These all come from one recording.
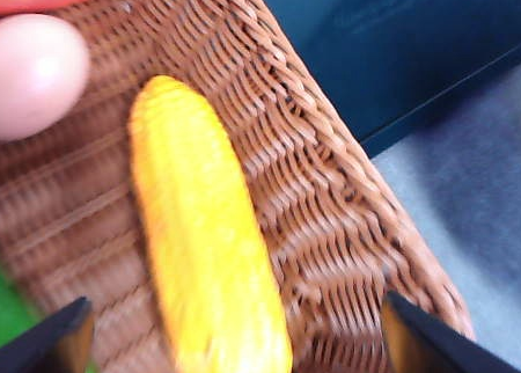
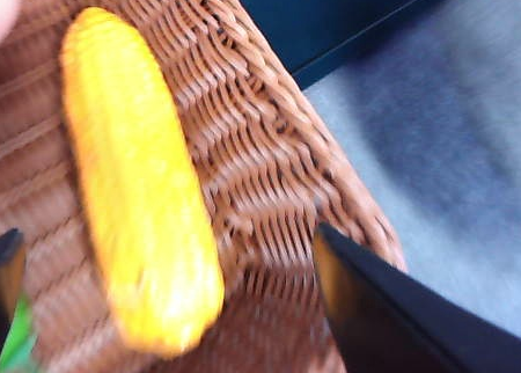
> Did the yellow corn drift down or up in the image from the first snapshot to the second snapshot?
up
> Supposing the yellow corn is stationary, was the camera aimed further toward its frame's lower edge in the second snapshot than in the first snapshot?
yes
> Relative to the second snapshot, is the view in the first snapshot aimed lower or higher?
higher
